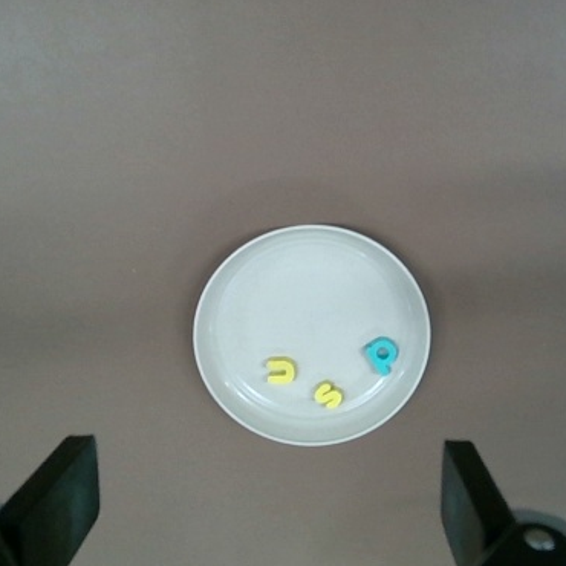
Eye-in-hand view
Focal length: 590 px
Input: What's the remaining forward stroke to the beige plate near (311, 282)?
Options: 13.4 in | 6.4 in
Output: 13.4 in
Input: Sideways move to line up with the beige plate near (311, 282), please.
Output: right 0.4 in
